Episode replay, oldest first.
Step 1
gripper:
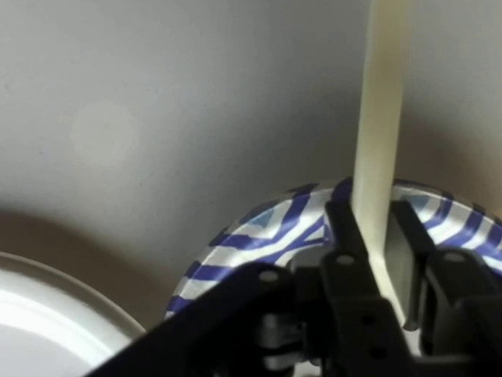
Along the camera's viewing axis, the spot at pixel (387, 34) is 142mm out.
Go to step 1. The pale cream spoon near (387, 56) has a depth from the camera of 143mm.
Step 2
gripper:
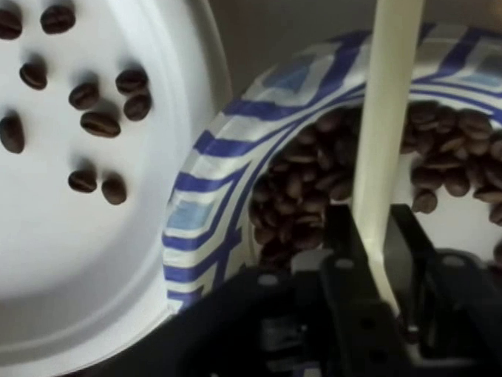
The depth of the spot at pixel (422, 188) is 180mm.
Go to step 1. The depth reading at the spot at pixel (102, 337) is 212mm.
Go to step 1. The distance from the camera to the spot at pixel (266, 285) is 118mm.
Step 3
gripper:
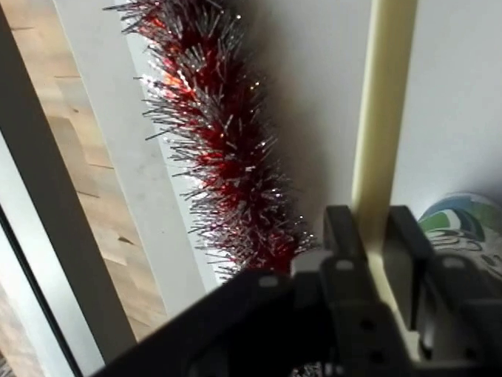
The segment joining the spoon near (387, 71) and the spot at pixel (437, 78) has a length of 194mm.
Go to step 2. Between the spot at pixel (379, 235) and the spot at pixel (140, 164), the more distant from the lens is the spot at pixel (140, 164).
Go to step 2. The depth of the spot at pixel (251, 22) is 168mm.
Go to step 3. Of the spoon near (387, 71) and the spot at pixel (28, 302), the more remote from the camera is the spot at pixel (28, 302).
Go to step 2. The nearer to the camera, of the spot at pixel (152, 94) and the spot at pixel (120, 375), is the spot at pixel (120, 375).
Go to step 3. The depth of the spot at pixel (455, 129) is 325mm.
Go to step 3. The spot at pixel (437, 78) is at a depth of 315mm.
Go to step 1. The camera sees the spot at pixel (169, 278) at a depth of 227mm.
